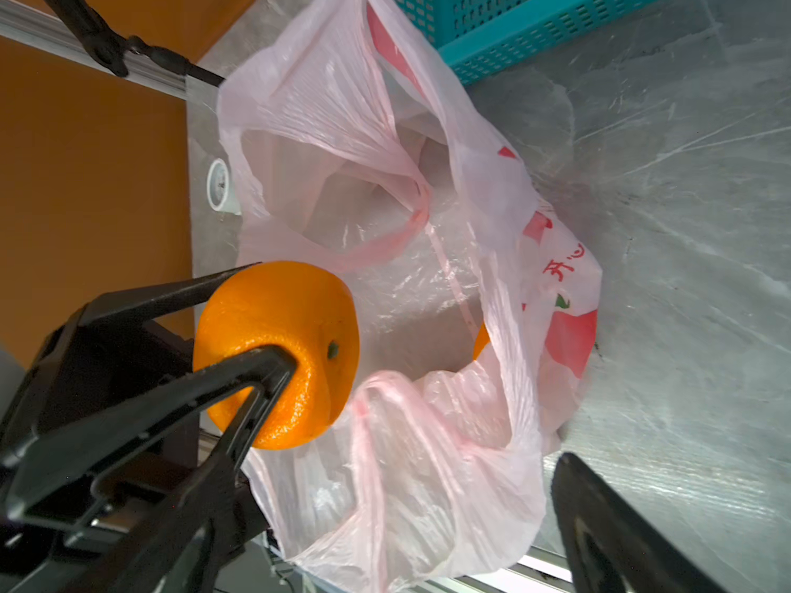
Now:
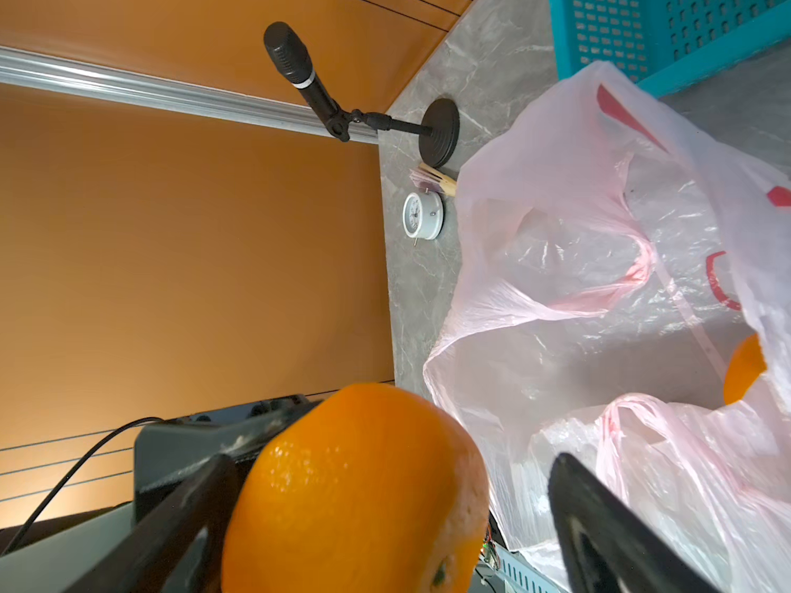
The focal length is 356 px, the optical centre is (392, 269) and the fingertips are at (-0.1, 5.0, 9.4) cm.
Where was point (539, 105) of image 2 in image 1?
[305, 15]
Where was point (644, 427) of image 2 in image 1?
[390, 404]
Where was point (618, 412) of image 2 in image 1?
[367, 394]
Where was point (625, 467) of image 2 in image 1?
[387, 442]
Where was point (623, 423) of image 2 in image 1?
[376, 402]
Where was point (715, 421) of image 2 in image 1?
[457, 383]
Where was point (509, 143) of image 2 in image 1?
[275, 55]
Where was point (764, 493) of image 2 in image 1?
[478, 443]
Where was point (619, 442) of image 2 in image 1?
[373, 423]
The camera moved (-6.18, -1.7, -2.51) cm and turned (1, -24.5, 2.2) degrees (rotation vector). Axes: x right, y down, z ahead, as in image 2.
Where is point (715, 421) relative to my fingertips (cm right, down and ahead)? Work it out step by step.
In image 1: (457, 383)
Lens distortion: small
Without the rotation = (457, 383) rotated by (-1, 24.5, -2.2) degrees = (647, 407)
Shift in x = 647 - 715 = -68 px
Pixels from centre = 647 - 392 = 255 px
Depth = (focal length * move right - pixels from centre * move ahead) / shift = (356 * (-6.18) - 255 * (-2.51)) / (-68) = (-2200.08 - (-640.05)) / (-68) = -1560.03 / (-68) = 22.9 cm
Right of the camera ≈ 20.9 cm
Down from the camera ≈ 9.2 cm
From the fingertips = (right, down, depth) - fingertips = (20.9, 9.2, 22.9) - (-0.1, 5.0, 9.4) = (21.0, 4.2, 13.5) cm
Would the fingertips close on that exact spot? no
